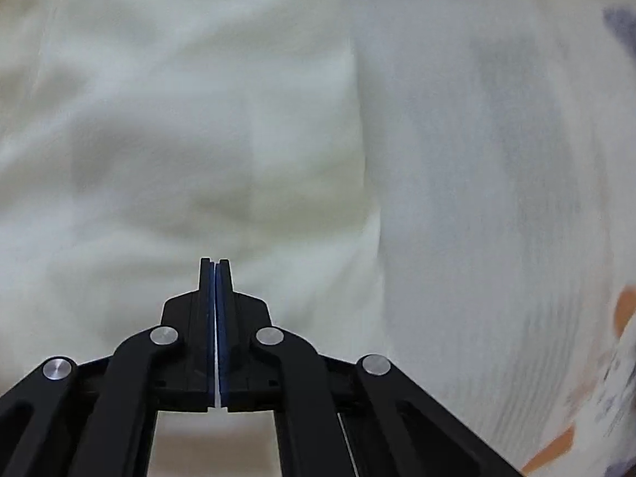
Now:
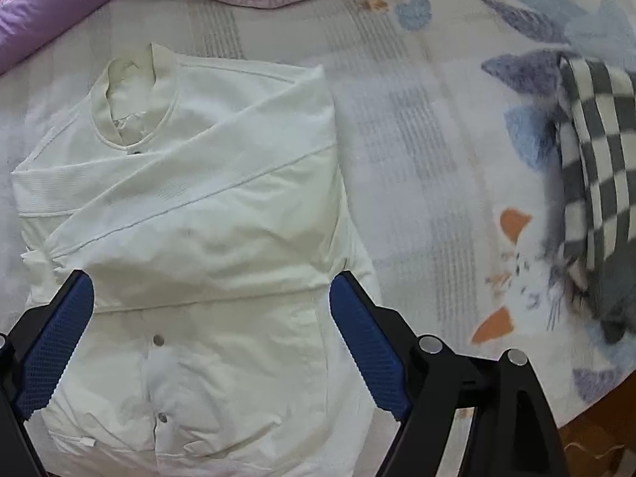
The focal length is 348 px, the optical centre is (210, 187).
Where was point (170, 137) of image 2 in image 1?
[30, 116]
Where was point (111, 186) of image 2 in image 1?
out of view
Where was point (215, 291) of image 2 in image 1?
hidden
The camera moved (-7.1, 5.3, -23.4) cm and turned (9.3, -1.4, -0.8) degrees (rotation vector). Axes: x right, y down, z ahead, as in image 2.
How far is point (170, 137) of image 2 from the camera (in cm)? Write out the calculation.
In image 1: (30, 116)
Lens distortion: too large to triangulate
Depth by eye ≈ 47.0 cm
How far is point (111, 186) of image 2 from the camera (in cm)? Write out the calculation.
In image 1: out of view, so can't triangulate
Depth by eye ≈ 47.7 cm
